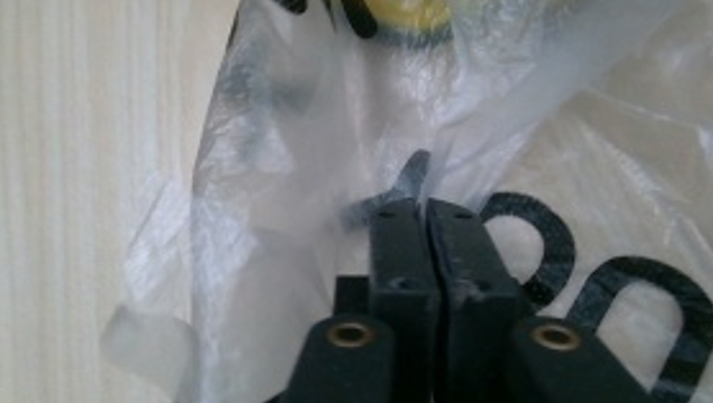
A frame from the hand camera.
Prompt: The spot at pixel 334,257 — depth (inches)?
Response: 4.2in.

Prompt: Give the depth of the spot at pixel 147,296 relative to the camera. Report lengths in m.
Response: 0.104m.

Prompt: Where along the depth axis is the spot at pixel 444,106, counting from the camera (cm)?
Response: 11.4cm.

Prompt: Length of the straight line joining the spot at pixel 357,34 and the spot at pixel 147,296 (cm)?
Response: 7.1cm.

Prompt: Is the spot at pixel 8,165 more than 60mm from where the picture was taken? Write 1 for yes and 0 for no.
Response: 1

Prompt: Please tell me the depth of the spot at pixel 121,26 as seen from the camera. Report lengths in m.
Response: 0.150m.

